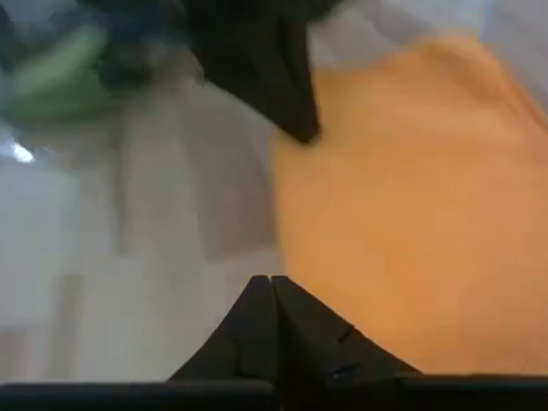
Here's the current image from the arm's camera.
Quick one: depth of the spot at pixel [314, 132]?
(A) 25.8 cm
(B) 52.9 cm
(A)
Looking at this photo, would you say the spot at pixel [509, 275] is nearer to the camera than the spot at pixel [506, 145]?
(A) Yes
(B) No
(A)
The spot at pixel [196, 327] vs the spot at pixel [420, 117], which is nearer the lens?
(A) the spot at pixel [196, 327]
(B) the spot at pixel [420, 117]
(A)
